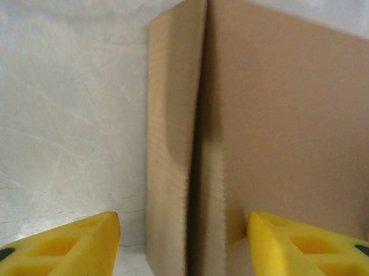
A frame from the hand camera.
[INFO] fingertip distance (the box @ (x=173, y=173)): 2 cm
